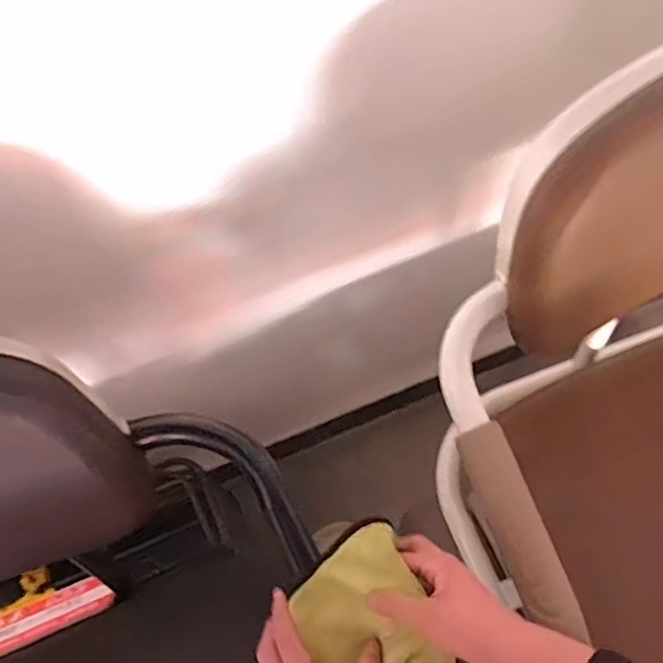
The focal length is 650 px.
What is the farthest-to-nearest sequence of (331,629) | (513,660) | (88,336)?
(88,336), (331,629), (513,660)

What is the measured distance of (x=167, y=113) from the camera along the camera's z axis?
147.6cm

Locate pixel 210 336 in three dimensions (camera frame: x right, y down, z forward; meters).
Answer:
(-0.204, 0.021, 1.145)

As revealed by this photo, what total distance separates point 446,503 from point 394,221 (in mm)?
448

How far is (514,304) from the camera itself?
663 mm

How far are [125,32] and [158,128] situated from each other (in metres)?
0.16

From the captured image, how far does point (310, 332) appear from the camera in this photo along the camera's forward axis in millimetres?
1219

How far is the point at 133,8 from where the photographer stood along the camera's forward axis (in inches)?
57.53

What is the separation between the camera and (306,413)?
134.3 cm

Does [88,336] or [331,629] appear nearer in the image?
[331,629]

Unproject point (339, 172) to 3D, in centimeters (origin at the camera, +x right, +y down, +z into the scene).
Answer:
(1.6, -21.8, 101.0)

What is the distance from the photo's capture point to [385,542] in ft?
1.63

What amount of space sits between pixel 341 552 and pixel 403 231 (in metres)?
0.66

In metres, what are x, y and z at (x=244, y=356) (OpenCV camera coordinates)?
(-0.157, 0.059, 1.220)

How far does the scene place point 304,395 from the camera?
1320 mm

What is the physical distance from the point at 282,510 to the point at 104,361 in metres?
0.54

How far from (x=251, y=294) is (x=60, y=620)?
571 mm

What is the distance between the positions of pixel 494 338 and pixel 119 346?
0.61 meters

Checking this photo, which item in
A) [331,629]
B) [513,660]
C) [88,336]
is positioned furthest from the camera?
[88,336]

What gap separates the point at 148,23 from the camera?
59.43 inches

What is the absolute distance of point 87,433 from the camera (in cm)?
57.4
